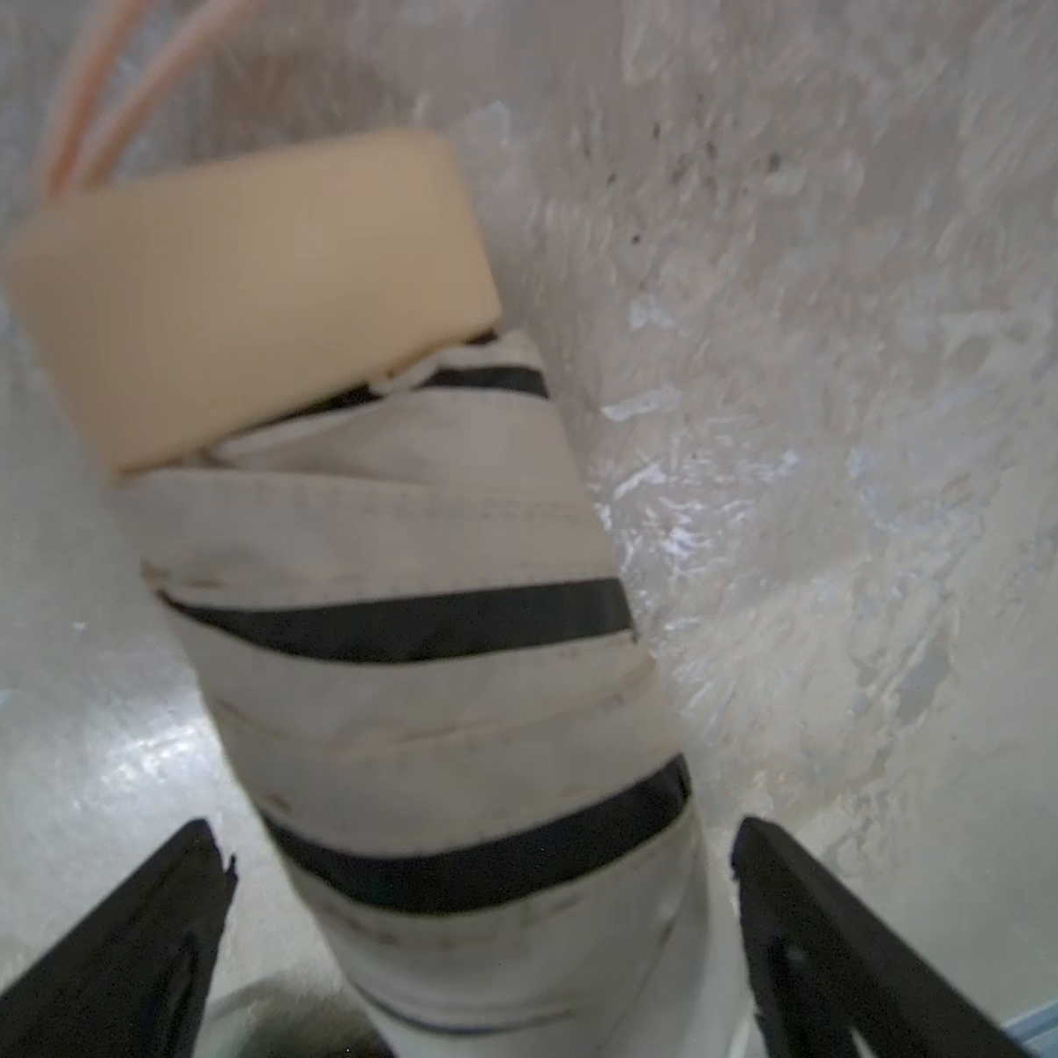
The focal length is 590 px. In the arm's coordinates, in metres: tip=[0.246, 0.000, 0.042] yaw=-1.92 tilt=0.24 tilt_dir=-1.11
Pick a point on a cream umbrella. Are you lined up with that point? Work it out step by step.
Cream umbrella: at (424, 567)
Spot straight below the gripper: (486, 864)
Gap right in the image ≈ -0.009 m
Gap up in the image ≈ 0.052 m
Image right, in the arm's axes = (cos(yaw), sin(yaw)) = (cos(-1.92), sin(-1.92)) = (-0.342, -0.940)
Image up, in the arm's axes = (-sin(yaw), cos(yaw)) = (0.940, -0.342)
Move = gap right × image right + gap up × image up = -0.009 × (-0.342, -0.940) + 0.052 × (0.940, -0.342) = (0.052, -0.009) m
Goal = tip + move = (0.246, 0.000) + (0.052, -0.009) = (0.298, -0.009) m
Distance to move = √(0.052² + (-0.009)²) = 0.053 m
Lined up (within 0.02 m)? 0.053 ≥ 0.02, so no
